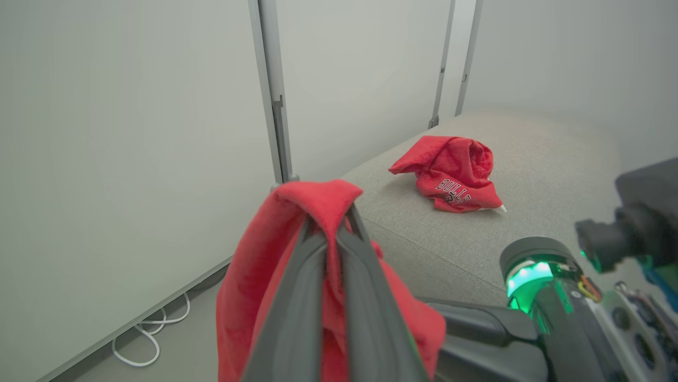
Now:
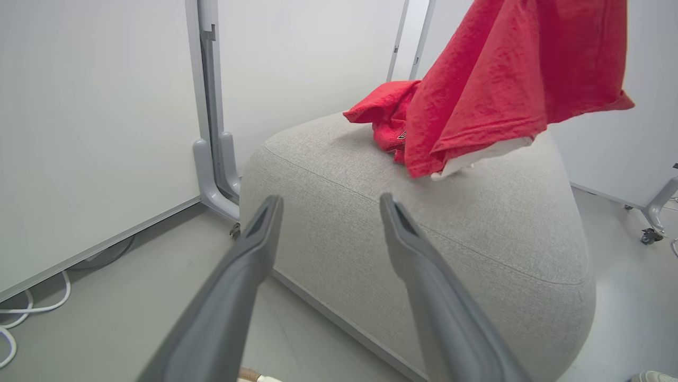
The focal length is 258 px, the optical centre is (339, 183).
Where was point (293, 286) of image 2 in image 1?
hidden
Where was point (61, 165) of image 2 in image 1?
[185, 217]
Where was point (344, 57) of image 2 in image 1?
[390, 90]
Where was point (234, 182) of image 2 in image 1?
hidden
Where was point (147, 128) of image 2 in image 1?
[238, 182]
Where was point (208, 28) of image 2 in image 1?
[277, 99]
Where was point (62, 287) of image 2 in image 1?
[184, 304]
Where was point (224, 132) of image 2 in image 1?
[293, 175]
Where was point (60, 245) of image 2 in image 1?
[184, 274]
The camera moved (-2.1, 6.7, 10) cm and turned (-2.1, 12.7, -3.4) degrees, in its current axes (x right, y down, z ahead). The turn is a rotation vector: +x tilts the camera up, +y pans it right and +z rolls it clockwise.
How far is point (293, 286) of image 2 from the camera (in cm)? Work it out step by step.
Match in image 1: hidden, so can't triangulate
Depth ≈ 51.1 cm
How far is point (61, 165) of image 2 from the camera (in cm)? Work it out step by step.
Match in image 1: (185, 217)
Lens distortion: too large to triangulate
Depth ≈ 42.6 cm
